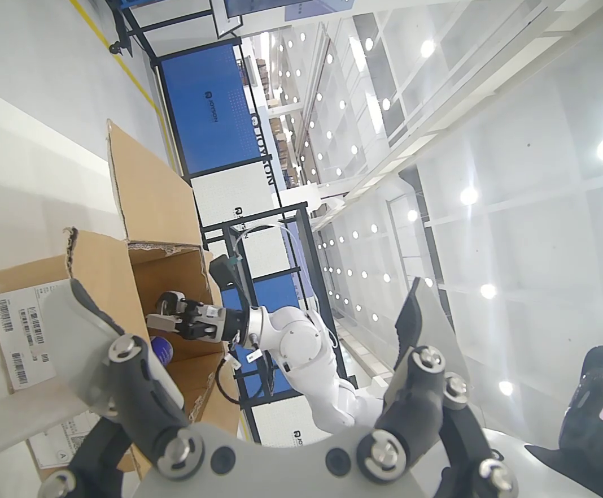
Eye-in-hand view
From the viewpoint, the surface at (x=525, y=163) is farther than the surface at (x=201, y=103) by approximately 0.54 m.
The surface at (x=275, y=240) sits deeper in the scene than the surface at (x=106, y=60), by 1.35 m.
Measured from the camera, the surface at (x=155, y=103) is 3.08 m away.
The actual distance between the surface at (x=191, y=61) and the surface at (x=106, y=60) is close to 1.53 m.
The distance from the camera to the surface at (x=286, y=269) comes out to 3.44 m.
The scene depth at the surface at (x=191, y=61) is 3.36 m.
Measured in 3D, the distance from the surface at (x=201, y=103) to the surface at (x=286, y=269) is 2.33 m.
